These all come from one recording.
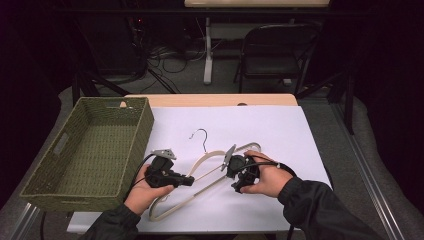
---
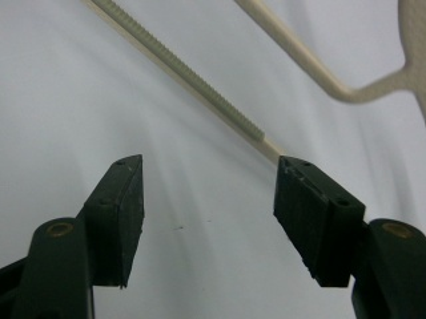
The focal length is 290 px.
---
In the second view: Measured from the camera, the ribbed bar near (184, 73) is 17 cm away.
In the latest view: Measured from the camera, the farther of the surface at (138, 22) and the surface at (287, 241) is the surface at (287, 241).
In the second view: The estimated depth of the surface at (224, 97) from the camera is 18 cm.
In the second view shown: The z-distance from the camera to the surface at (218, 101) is 18 cm.
